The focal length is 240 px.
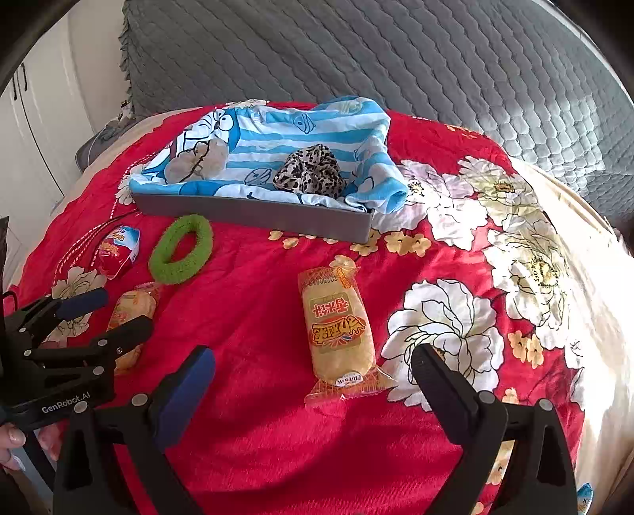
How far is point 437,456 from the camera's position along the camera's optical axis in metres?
0.109

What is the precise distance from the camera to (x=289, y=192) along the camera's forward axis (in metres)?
0.209

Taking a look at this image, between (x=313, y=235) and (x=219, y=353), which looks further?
(x=313, y=235)

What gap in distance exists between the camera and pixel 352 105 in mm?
290

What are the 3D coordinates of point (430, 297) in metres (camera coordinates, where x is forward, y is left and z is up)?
(0.174, -0.090, -0.016)

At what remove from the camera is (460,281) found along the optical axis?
18.0cm

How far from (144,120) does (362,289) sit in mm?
839

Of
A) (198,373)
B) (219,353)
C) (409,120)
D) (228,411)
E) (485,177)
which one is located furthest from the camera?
(409,120)

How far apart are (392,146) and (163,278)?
34.6 centimetres

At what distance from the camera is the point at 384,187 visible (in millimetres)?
174

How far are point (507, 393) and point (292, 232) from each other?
0.239 metres

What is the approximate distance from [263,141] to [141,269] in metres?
0.262

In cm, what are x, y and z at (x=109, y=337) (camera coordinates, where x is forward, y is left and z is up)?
(10.8, 12.8, -3.8)

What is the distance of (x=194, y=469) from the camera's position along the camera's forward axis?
109 millimetres

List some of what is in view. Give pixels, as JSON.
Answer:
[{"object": "white cupboard", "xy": [32, 119]}]

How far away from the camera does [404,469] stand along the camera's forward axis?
0.356ft

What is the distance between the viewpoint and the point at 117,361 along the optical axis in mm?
137

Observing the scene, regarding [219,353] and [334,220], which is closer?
[219,353]
